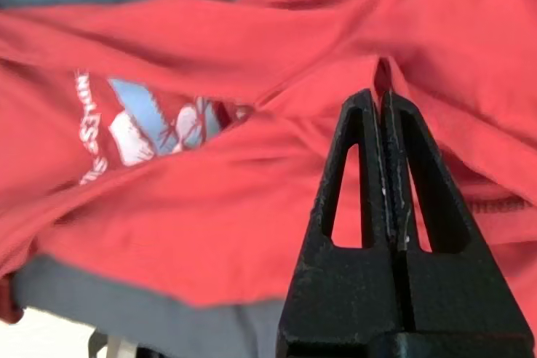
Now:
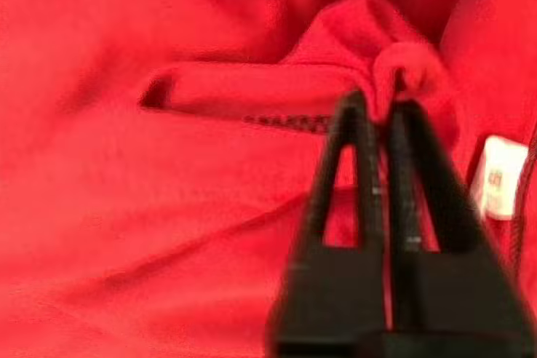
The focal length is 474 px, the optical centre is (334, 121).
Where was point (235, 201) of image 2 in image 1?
hidden
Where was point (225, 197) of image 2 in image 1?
hidden
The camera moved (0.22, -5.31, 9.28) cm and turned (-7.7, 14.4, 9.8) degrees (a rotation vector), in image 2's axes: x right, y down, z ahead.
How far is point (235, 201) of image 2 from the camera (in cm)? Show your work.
Match in image 1: hidden, so can't triangulate
Depth ≈ 13.9 cm
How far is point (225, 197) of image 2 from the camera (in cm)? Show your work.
Match in image 1: hidden, so can't triangulate
Depth ≈ 13.9 cm
